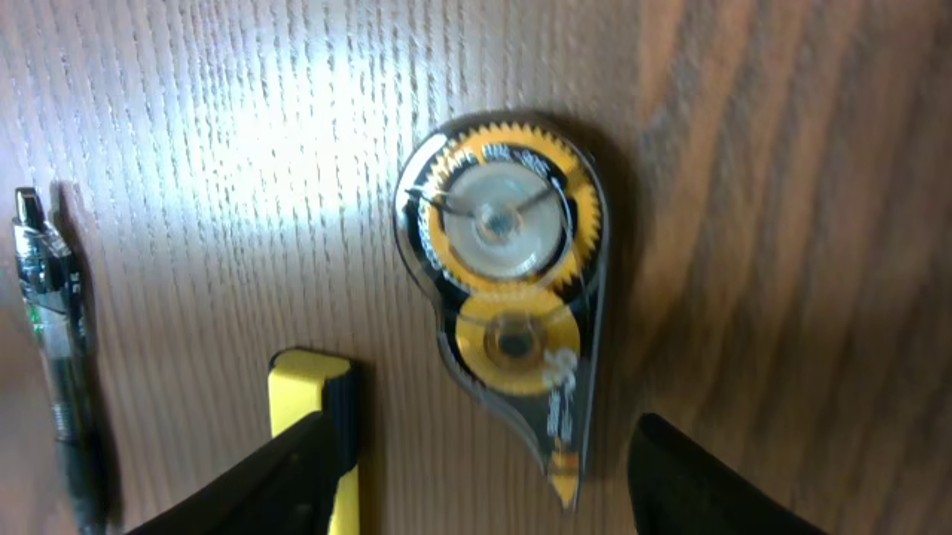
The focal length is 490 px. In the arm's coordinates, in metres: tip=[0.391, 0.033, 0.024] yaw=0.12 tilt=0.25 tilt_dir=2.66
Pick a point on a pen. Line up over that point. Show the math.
Pen: at (48, 265)
Where the gripper would land: (495, 379)
Offset right in the image ≈ -0.142 m
Offset up in the image ≈ 0.015 m
Image right, in the arm's axes = (cos(yaw), sin(yaw)) = (cos(0.12), sin(0.12)) = (0.993, 0.120)
Image up, in the arm's axes = (-sin(yaw), cos(yaw)) = (-0.120, 0.993)
Move = offset right × image right + offset up × image up = -0.142 × (0.993, 0.120) + 0.015 × (-0.120, 0.993) = (-0.143, -0.002) m
New position = tip + move = (0.391, 0.033) + (-0.143, -0.002) = (0.248, 0.031) m
Length of the move = √((-0.143)² + (-0.002)²) = 0.143 m
Lined up before the move (within 0.02 m)? 0.143 ≥ 0.02, so no
